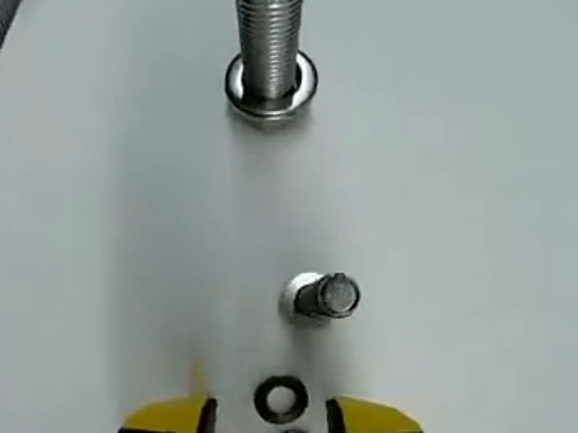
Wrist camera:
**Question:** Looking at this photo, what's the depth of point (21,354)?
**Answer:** 11.2 cm

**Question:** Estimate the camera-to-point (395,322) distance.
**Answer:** 12.5 cm

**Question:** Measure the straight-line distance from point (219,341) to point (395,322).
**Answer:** 6.5 cm

